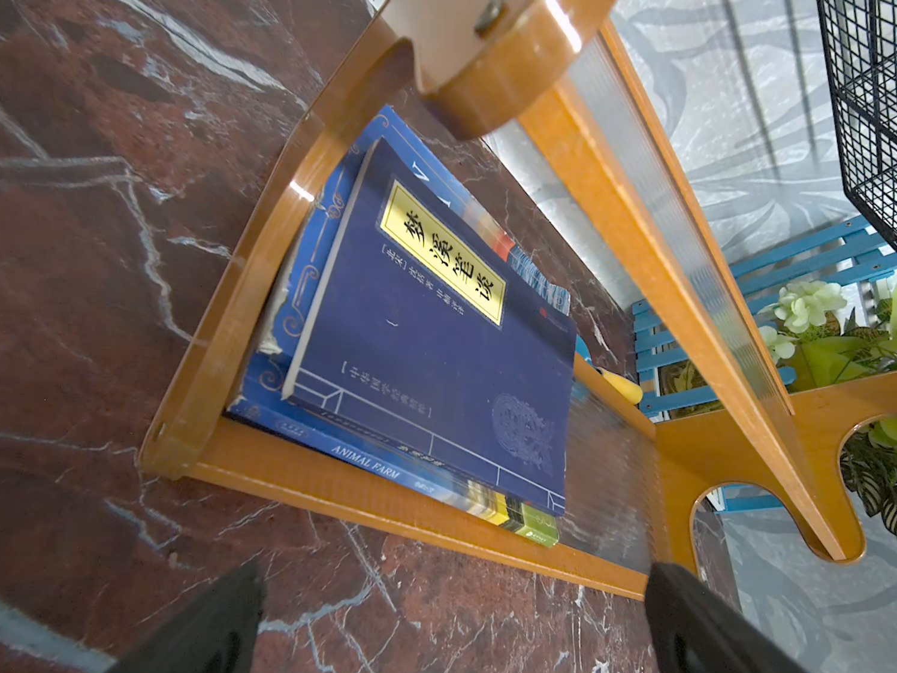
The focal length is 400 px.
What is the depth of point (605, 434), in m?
0.414
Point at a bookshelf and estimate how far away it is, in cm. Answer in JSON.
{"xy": [541, 68], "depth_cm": 6.4}
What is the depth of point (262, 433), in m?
0.149
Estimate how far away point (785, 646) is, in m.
0.637
